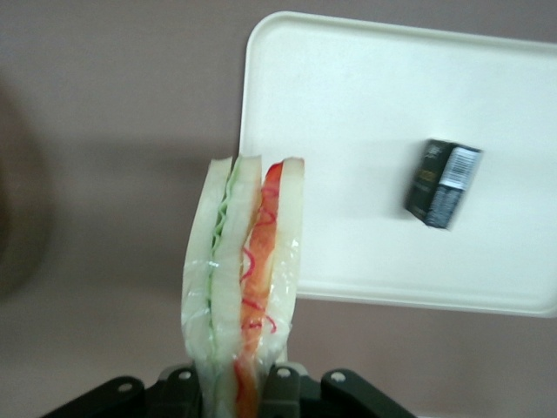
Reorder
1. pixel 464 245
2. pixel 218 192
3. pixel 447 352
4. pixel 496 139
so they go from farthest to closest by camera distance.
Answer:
pixel 447 352, pixel 464 245, pixel 496 139, pixel 218 192

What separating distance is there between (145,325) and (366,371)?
0.865 feet

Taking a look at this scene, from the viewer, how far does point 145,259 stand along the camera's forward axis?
14.09 inches

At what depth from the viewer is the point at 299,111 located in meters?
0.314

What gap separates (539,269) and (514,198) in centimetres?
9.1

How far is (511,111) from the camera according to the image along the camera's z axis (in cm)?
31.6

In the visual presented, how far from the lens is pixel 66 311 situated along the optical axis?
0.374 m

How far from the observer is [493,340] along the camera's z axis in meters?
0.390

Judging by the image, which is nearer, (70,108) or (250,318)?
(250,318)

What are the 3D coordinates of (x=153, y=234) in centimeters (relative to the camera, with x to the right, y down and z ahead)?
(-13.2, 2.2, 35.0)

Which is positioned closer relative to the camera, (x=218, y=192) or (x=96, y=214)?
(x=218, y=192)

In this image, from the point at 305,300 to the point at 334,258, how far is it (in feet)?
0.192

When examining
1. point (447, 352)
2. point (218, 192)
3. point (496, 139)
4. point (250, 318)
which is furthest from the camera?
point (447, 352)

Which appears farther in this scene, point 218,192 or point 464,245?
point 464,245

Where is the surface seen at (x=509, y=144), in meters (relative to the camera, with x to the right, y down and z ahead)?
(0.221, -0.066, 0.325)

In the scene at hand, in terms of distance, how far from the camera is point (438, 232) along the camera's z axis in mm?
350

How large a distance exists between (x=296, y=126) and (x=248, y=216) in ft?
0.626

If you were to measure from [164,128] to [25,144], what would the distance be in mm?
135

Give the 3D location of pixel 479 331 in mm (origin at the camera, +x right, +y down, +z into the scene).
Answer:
(229, 136, 386)

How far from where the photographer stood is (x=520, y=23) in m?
0.296

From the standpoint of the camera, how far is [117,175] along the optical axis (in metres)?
0.332

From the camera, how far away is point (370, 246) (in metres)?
0.354

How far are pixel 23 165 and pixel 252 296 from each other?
324 millimetres
